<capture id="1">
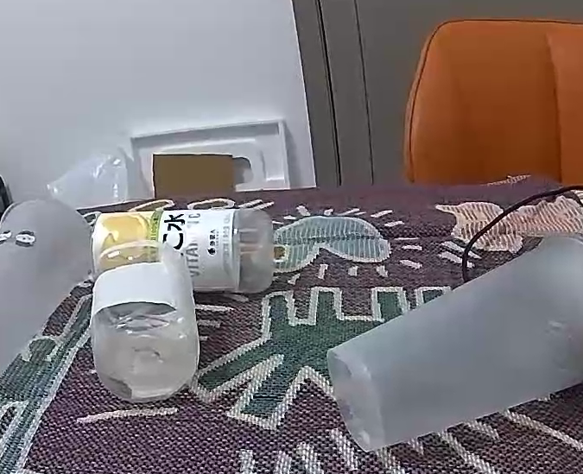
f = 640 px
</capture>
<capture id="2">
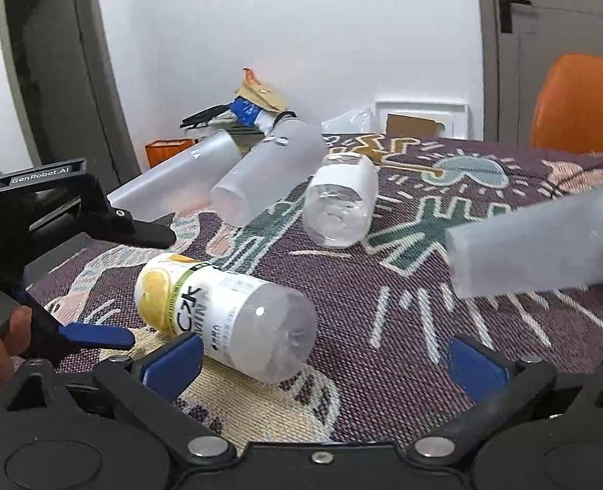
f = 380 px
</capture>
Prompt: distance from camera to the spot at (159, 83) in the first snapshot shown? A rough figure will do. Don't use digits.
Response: one hundred eighty-six centimetres

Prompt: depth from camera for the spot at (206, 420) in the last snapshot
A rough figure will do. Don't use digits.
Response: twenty-two centimetres

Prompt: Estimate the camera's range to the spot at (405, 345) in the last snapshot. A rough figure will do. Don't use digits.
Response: twenty-five centimetres

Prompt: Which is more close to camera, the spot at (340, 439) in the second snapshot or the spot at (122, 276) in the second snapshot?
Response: the spot at (340, 439) in the second snapshot

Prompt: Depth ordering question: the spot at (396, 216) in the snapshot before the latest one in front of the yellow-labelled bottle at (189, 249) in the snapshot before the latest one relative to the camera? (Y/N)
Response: N

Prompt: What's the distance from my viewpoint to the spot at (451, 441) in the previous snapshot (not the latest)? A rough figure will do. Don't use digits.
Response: thirty-one centimetres

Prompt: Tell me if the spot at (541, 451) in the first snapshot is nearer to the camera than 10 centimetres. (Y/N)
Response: N

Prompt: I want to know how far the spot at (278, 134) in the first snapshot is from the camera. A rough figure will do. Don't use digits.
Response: one hundred eighty-six centimetres

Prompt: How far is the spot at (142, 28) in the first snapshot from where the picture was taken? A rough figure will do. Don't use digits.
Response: one hundred seventy-nine centimetres

